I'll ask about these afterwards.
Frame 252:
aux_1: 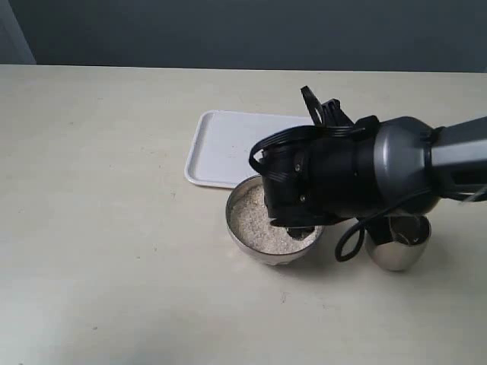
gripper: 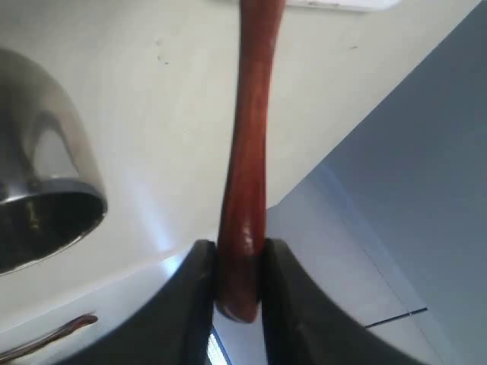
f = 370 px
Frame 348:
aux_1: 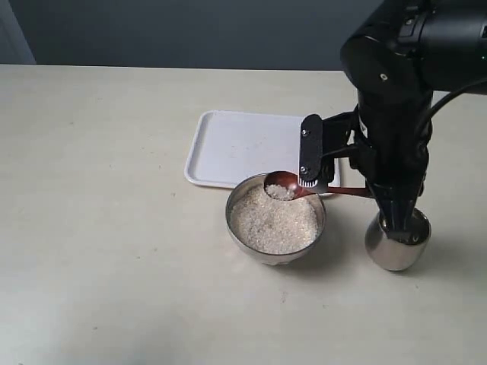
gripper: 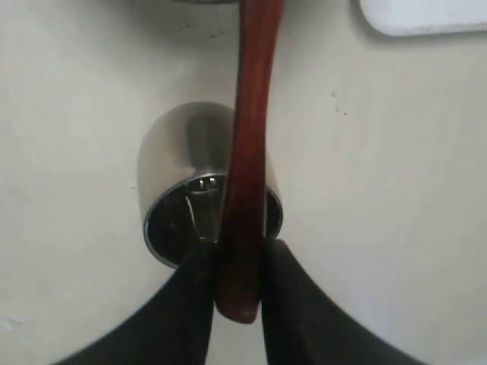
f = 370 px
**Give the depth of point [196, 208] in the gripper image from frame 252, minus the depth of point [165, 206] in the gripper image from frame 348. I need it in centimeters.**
34.2

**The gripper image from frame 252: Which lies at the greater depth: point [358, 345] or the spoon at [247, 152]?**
spoon at [247, 152]

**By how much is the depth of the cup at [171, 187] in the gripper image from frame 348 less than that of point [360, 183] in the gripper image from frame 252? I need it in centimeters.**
68.9

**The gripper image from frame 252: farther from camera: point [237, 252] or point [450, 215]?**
point [450, 215]

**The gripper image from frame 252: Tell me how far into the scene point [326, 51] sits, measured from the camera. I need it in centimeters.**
31.6

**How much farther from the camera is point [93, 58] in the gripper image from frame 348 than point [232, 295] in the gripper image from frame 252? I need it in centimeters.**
8.6

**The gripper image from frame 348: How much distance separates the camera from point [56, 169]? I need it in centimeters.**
22.8

